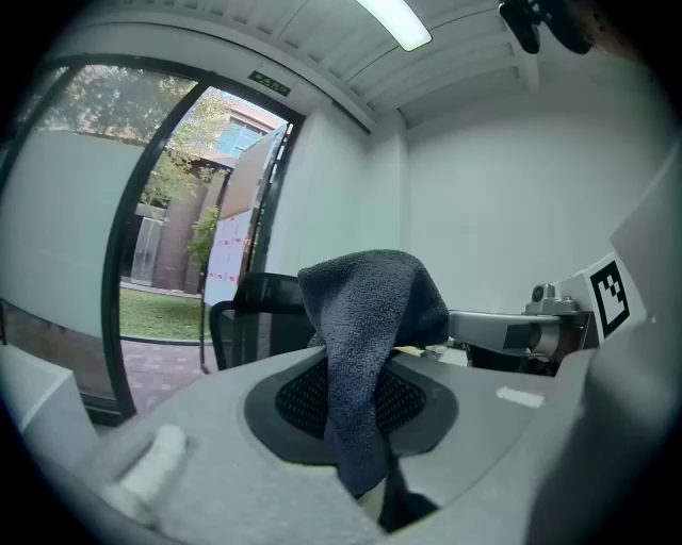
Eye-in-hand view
**Question:** What's the 3D distance the point at (x=293, y=152) to the cloth @ (x=367, y=350), in cm?
**Answer:** 135.5 cm

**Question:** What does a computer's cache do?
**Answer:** It keeps recently or frequently used data close at hand so the computer can get to it faster.

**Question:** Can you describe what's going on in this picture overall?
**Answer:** This is a fisheye view of a white-walled room with a bright ceiling light and large glass panels on the left. A dark, fuzzy cloth hangs in the middle, in front of a black chair. Through the open doorway you can see grass, trees and a building outside.

**Question:** how far away is the point at (x=286, y=150) from the camera in this shot
Measure in cm.
**Answer:** 104.3 cm

**Question:** depth check: the point at (x=449, y=261) beyond the cloth @ (x=367, y=350)?
**Answer:** yes

**Question:** Where along the depth axis is the point at (x=250, y=324), counting from the camera, in cm?
**Answer:** 58.1 cm

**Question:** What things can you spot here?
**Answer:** I can see a dark cloth, a black chair, a ceiling light, a glass door, a green sign, a black-and-white square marker, and trees and grass outside.

